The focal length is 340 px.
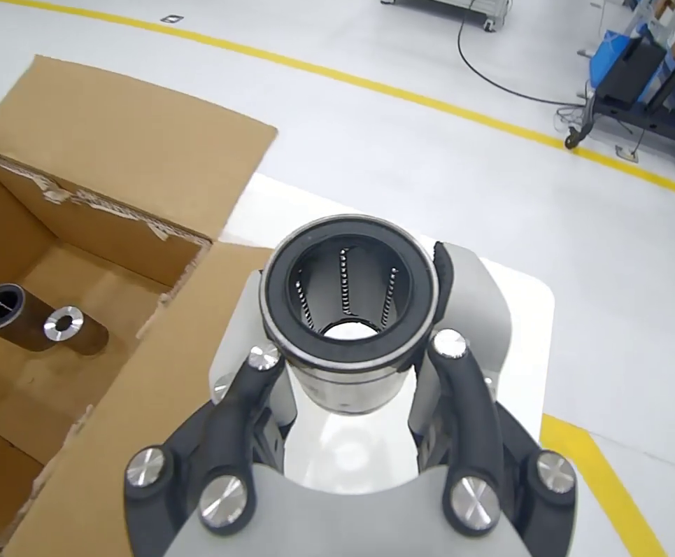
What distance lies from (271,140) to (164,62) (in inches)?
82.49

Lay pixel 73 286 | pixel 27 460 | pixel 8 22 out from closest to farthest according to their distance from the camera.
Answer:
pixel 27 460 → pixel 73 286 → pixel 8 22

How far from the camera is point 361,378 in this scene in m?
0.086

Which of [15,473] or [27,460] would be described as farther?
[27,460]

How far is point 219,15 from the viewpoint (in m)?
2.167

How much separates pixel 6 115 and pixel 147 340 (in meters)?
0.312

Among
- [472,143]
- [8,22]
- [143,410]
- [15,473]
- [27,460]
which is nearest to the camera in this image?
[143,410]

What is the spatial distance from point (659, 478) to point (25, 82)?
155.4 centimetres

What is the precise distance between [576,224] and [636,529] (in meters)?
1.081

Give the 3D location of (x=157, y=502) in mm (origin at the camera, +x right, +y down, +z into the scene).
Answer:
(-35, 43, 64)

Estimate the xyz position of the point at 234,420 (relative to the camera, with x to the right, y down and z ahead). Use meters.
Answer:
(-0.023, 0.031, 0.074)

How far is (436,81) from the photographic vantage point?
73.74 inches

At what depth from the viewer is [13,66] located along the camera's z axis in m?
1.777

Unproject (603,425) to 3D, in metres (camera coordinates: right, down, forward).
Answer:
(0.787, 0.441, 0.909)

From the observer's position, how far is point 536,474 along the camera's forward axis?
6.2 cm

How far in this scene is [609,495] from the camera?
815 millimetres

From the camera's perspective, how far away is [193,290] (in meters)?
0.251

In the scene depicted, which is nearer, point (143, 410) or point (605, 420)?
point (143, 410)

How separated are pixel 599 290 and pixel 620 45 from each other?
1.445 metres

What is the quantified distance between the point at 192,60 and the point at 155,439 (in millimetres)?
2253

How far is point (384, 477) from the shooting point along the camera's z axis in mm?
337

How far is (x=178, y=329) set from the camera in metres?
0.234

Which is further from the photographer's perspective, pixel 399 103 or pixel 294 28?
pixel 294 28
